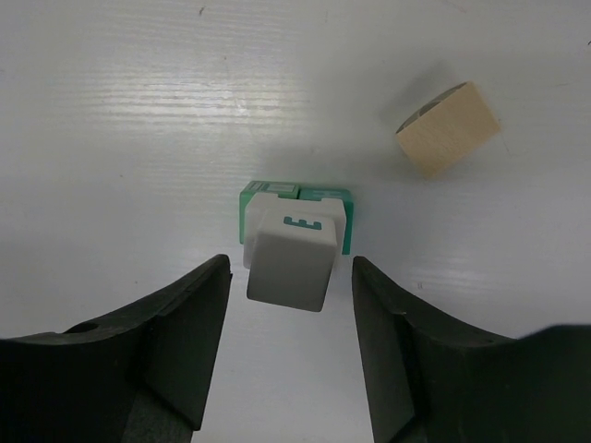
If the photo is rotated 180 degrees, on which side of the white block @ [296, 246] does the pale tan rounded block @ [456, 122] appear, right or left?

left

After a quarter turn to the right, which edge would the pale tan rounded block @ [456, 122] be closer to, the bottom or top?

bottom

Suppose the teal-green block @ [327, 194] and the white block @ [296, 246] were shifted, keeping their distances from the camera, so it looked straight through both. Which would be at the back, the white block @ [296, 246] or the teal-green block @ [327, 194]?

the teal-green block

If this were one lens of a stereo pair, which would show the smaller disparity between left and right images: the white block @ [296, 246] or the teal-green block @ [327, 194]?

the teal-green block

